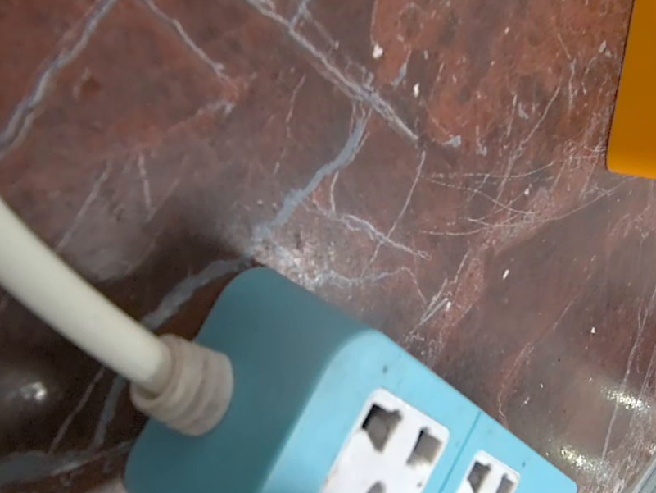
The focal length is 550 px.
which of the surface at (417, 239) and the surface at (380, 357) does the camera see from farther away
surface at (417, 239)
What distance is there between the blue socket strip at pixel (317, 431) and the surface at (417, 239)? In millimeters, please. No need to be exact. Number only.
68
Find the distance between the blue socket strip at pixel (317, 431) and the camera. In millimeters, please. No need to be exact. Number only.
87
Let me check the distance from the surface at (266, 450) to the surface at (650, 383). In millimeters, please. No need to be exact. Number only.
341
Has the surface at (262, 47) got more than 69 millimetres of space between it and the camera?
Yes.
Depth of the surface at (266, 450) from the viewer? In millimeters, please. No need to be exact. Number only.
83
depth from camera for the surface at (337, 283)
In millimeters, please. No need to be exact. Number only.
127
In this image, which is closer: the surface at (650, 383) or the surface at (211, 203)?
surface at (211, 203)
